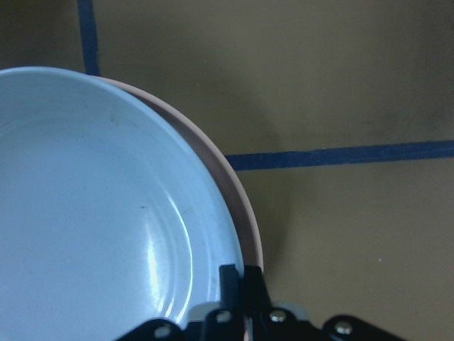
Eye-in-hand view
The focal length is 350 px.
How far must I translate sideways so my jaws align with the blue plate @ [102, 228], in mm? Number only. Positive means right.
-75
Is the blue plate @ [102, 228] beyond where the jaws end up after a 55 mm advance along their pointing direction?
No.
